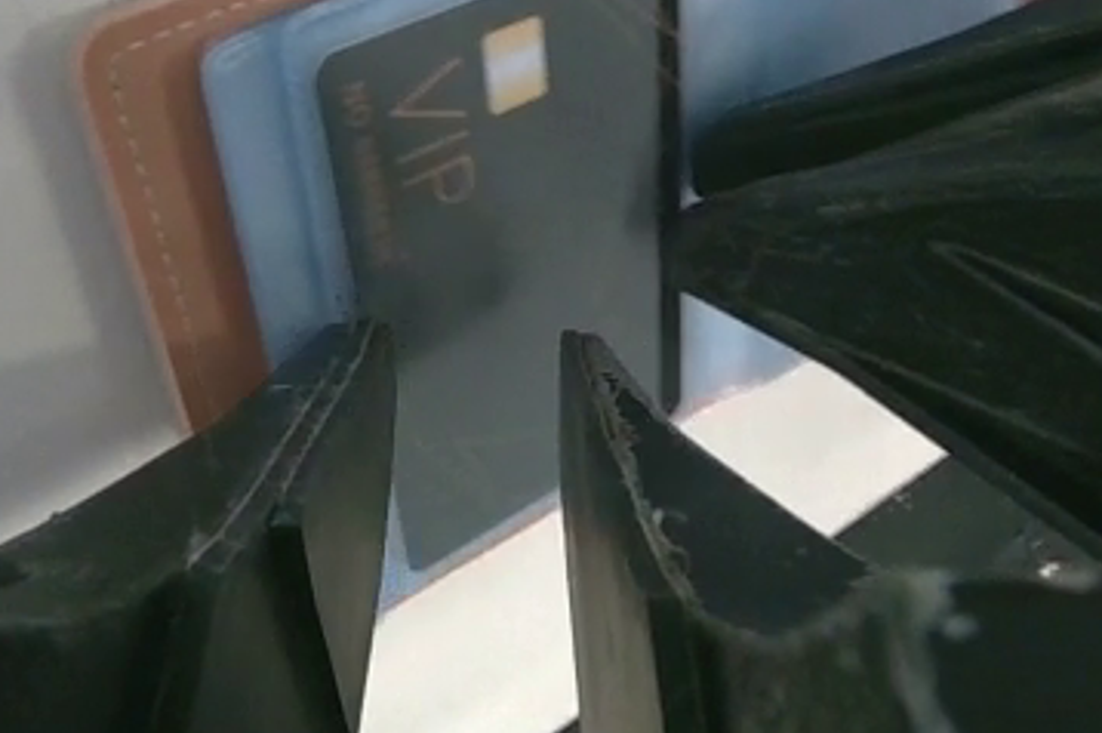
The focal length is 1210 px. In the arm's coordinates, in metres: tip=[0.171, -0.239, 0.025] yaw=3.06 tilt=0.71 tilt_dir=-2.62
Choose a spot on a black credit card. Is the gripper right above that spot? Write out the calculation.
Black credit card: pixel (506, 130)
Going straight down, the gripper lands at: (424, 301)
Gap right in the image ≈ 0.013 m
Gap up in the image ≈ 0.021 m
Image right, in the arm's axes = (cos(yaw), sin(yaw)) = (cos(3.06), sin(3.06)) = (-0.997, 0.082)
Image up, in the arm's axes = (-sin(yaw), cos(yaw)) = (-0.082, -0.997)
Move = gap right * image right + gap up * image up = 0.013 * (-0.997, 0.082) + 0.021 * (-0.082, -0.997) = (-0.015, -0.020) m
New position = tip + move = (0.171, -0.239) + (-0.015, -0.020) = (0.156, -0.259) m
Distance to move = sqrt((-0.015)^2 + (-0.020)^2) = 0.025 m
Lined up (within 0.02 m)? 0.025 >= 0.02, so no
